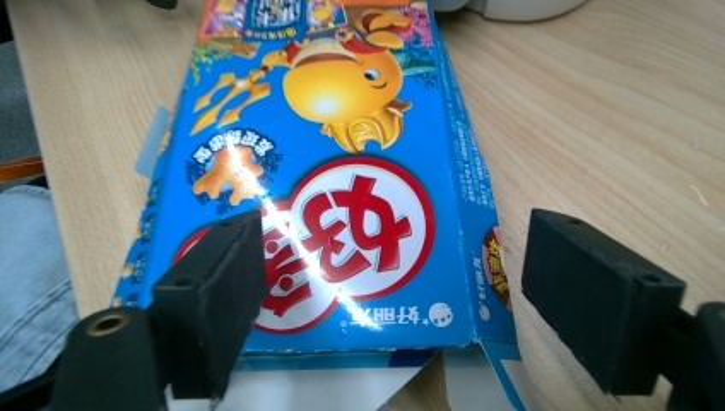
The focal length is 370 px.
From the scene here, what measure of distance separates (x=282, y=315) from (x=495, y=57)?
162mm

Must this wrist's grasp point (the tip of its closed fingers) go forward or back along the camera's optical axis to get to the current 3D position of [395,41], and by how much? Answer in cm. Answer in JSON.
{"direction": "forward", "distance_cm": 2.2}

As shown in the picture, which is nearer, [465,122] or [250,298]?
[250,298]

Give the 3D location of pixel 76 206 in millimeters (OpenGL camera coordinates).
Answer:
(-118, 0, -152)

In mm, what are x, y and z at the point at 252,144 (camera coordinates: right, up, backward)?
(-35, 19, -118)

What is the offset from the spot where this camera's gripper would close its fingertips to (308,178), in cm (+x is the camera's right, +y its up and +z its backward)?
(-2.4, 1.4, 0.3)

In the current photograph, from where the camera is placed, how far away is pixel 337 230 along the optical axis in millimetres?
101

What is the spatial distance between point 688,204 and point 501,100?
0.267 feet

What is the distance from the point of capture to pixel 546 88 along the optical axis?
0.564 ft

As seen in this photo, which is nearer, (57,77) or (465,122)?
(465,122)

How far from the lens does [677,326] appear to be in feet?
0.199

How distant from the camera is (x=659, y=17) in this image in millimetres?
193

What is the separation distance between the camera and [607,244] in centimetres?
7.2

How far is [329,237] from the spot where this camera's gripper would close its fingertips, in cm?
2.2

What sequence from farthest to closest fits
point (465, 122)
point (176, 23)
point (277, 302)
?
point (176, 23) > point (465, 122) > point (277, 302)

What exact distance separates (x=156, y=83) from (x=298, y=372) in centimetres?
16.9

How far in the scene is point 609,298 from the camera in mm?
65

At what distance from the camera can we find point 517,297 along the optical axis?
123 mm

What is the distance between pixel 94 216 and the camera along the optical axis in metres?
0.149

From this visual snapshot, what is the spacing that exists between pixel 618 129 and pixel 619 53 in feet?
0.168

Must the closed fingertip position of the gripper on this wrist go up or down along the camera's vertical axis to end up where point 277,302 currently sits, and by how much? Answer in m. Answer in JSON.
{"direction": "down", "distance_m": 0.018}

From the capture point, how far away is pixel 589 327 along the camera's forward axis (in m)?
0.071

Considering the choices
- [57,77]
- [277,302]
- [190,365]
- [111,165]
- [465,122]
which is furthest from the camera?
[57,77]

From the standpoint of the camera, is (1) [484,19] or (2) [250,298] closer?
(2) [250,298]

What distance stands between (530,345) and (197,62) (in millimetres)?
152

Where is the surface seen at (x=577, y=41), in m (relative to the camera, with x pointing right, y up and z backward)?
(0.109, 0.083, -0.187)

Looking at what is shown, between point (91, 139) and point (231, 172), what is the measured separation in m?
0.105
